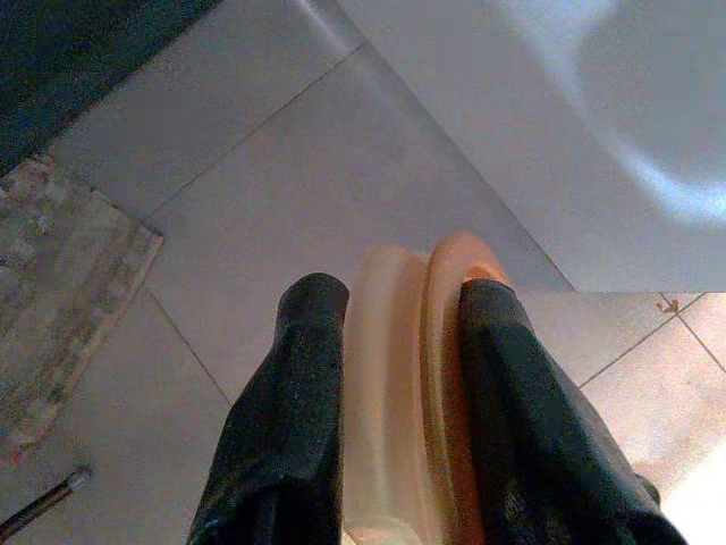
Say which is nearer to the lens: pixel 542,383 or pixel 389,148.
A) pixel 542,383
B) pixel 389,148
A
Given pixel 40,397 and pixel 456,408, return the one farther from the camera.
A) pixel 456,408
B) pixel 40,397
B
Given 86 centimetres, is pixel 687,463 nearer the camera than that?
A) Yes
B) No
A
Is pixel 347,359 nearer to the point the photo was taken from than pixel 19,352?
A) No
B) Yes
B
What's the length of the vector from pixel 389,148 to pixel 456,408?
A) 126 centimetres
B) 64 centimetres
B
